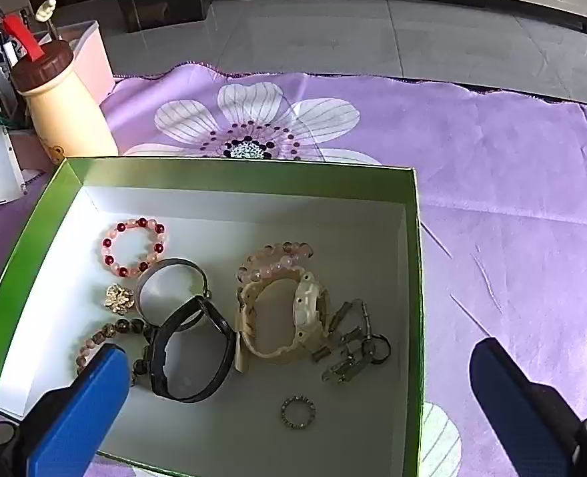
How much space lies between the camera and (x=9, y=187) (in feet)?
1.107

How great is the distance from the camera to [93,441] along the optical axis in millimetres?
81

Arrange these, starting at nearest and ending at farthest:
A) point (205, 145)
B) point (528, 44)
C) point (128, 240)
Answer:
point (128, 240) → point (205, 145) → point (528, 44)

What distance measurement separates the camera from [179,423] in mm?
246

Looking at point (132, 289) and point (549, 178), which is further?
point (549, 178)

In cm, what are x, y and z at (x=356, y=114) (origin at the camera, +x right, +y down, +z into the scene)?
(6.6, -13.0, 41.5)

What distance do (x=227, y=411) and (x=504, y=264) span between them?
0.781 ft

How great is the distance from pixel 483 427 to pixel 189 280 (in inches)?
9.43

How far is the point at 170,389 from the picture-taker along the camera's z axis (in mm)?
260

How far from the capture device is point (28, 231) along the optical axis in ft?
0.854

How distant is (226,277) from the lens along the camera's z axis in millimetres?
310

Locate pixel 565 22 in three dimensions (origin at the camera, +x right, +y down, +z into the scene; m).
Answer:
(1.304, -1.031, 1.450)

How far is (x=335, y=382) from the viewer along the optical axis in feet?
0.847

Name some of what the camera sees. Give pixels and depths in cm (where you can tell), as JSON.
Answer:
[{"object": "red bead bracelet", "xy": [133, 246]}, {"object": "black watch", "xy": [191, 351], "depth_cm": 27.6}, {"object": "green box", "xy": [241, 173], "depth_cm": 29.0}, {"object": "small ring", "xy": [296, 411]}, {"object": "gold flower brooch", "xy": [119, 298], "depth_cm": 28.9}, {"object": "cream watch", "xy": [285, 317]}]

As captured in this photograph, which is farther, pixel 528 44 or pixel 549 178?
pixel 528 44

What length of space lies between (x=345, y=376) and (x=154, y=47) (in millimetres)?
1586

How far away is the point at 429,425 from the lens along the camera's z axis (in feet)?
0.781

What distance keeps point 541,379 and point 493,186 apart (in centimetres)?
18.4
